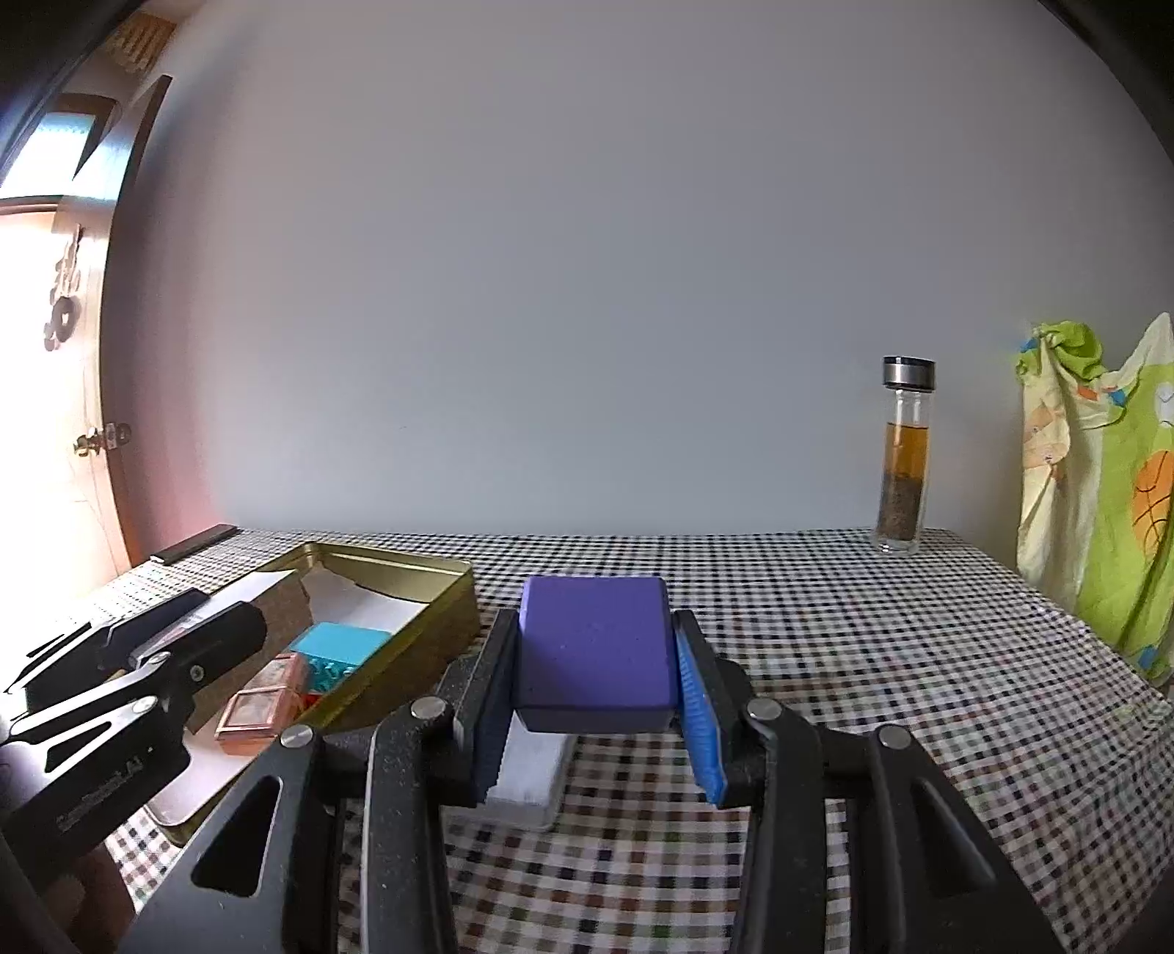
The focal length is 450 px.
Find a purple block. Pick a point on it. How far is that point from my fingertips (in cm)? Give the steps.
Where the fingertips would meet: pixel (596, 628), depth: about 12.9 cm
Purple block: pixel (596, 650), depth: about 10.3 cm
Forward = object depth - fingertip depth = 10.3 - 12.9 = -2.6 cm
Right of the fingertips: about 0.0 cm
Down from the fingertips: about -0.2 cm
Straight-line distance = sqrt(forward^2 + right^2 + down^2) = sqrt((-2.6)^2 + 0.0^2 + (-0.2)^2) = 2.6 cm
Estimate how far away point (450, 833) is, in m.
0.154
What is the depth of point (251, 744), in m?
0.144
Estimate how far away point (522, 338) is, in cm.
48.1
